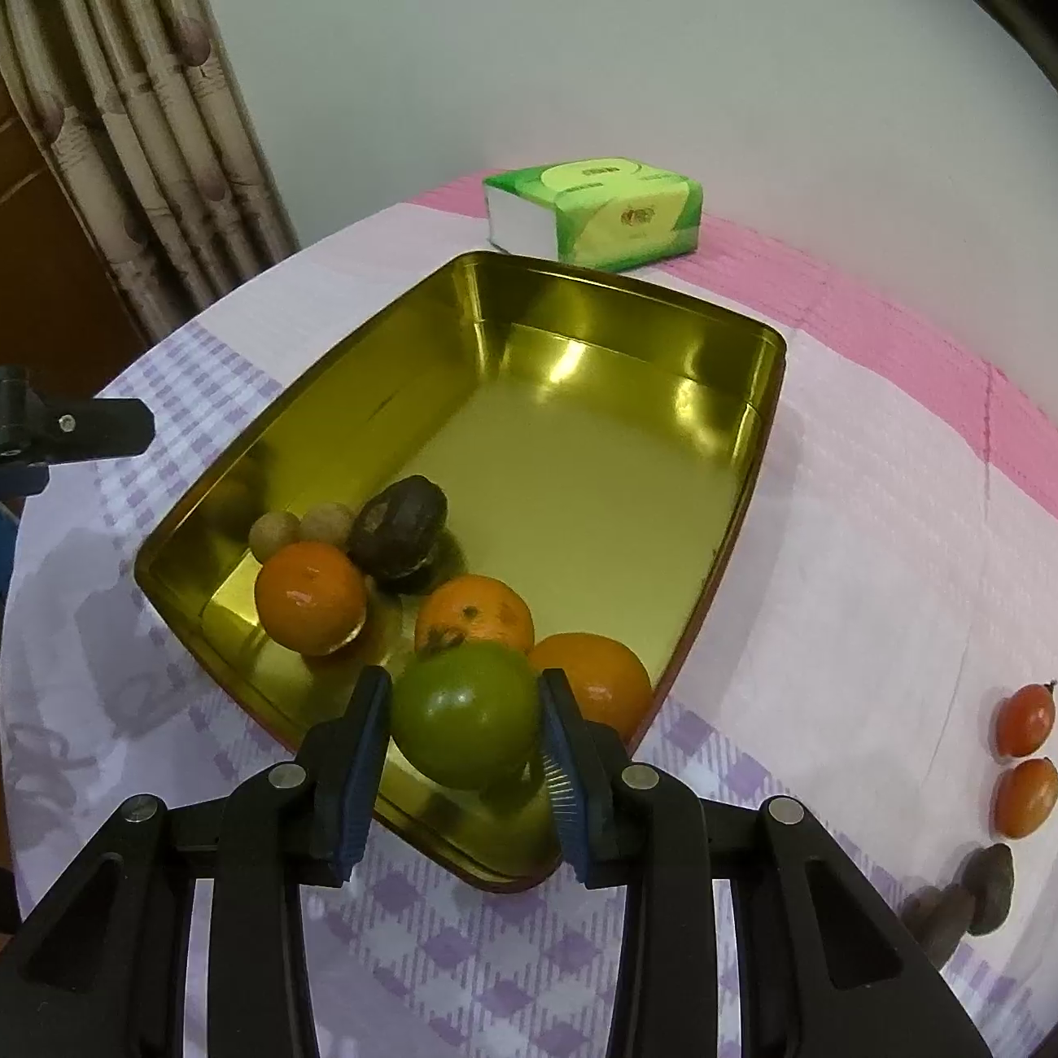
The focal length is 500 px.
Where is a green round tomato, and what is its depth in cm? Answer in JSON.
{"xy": [465, 706], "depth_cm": 9.8}
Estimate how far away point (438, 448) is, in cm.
22.8
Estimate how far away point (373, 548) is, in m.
0.175
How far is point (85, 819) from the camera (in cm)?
15.6
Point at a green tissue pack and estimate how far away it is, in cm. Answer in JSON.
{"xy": [614, 215], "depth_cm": 25.9}
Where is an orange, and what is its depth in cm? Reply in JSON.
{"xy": [311, 596], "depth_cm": 16.2}
